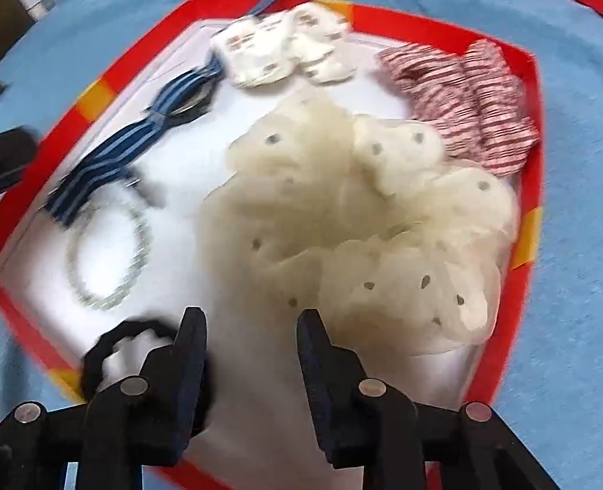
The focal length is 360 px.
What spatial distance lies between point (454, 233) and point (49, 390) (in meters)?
0.191

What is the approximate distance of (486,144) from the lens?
136 mm

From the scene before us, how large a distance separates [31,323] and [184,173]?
118 mm

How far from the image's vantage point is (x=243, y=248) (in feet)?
0.427

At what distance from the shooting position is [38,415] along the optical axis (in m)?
0.055

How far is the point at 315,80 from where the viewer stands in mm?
183

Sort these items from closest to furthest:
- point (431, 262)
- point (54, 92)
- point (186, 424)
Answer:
1. point (186, 424)
2. point (431, 262)
3. point (54, 92)

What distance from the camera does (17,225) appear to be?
0.561 ft

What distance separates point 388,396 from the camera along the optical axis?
0.078 m

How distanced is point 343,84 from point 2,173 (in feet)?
0.578

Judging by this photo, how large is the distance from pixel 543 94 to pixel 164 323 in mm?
253

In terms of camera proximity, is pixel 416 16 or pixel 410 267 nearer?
pixel 410 267

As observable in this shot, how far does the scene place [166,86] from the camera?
7.52 inches

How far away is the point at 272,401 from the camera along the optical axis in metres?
0.124

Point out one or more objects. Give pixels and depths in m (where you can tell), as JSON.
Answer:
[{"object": "red-rimmed white tray", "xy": [530, 187], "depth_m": 0.130}, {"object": "black wavy hair ring", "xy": [116, 357]}]

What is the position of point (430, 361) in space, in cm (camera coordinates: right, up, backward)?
(4.9, -4.3, -12.4)

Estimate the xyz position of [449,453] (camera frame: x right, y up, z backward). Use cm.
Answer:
(3.6, -4.9, -6.9)

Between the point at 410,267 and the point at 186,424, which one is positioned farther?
the point at 410,267
